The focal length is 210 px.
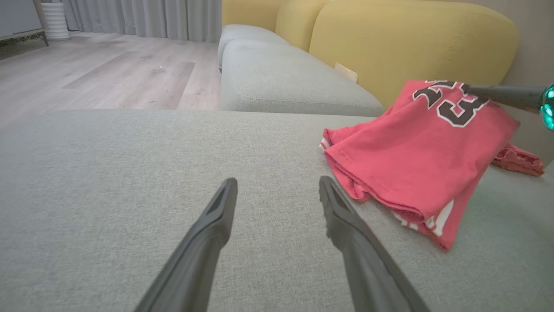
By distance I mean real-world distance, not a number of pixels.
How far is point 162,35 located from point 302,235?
12.800ft

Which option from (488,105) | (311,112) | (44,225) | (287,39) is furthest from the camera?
(287,39)

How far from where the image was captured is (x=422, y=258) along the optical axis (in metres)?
0.20

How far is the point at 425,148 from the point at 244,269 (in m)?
0.24

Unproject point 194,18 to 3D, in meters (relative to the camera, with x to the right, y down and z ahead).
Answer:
(-1.210, -2.165, 3.064)

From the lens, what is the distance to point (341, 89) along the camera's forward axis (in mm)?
736

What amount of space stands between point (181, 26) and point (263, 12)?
145.6 cm

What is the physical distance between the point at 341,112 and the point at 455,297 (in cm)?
58.5

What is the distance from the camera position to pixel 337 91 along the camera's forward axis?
0.71 meters

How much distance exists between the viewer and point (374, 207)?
244 millimetres

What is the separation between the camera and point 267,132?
35.3 centimetres

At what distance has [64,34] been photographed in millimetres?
2264

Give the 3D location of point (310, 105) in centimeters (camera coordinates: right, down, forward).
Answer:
(10.5, -18.3, 65.5)

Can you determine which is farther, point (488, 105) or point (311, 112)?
point (311, 112)

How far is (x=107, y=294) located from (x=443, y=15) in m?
0.95

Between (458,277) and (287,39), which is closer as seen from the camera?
(458,277)

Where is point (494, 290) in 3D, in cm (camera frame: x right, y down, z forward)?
(21.3, 12.4, 19.2)

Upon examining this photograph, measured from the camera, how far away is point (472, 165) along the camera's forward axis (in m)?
0.22

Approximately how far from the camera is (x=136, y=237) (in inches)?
7.03

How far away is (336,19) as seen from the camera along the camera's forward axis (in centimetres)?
118.1

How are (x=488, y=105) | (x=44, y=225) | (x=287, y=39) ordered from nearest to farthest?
(x=44, y=225)
(x=488, y=105)
(x=287, y=39)

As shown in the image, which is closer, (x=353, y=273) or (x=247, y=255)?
(x=353, y=273)

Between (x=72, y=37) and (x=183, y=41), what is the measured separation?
1.32 meters
